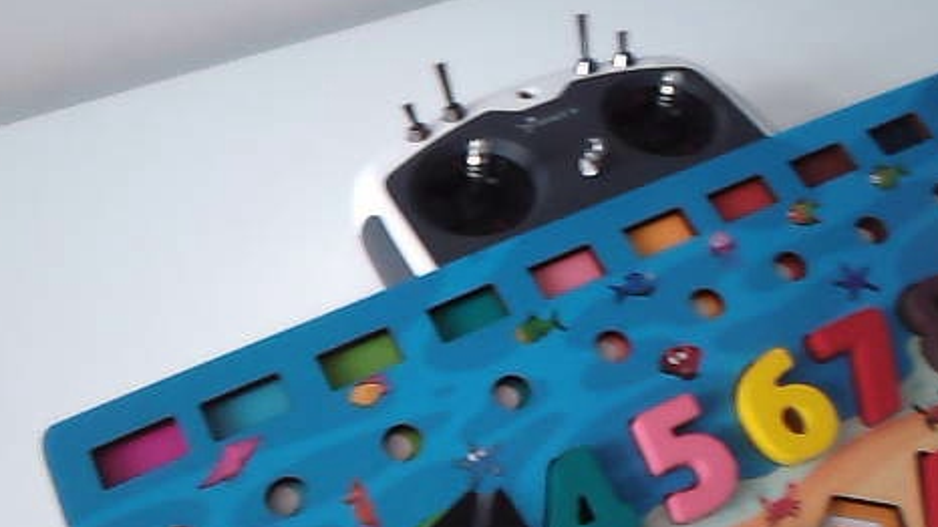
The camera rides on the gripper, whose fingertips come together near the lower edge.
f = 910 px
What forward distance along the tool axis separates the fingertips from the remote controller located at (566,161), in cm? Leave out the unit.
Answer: 24.9
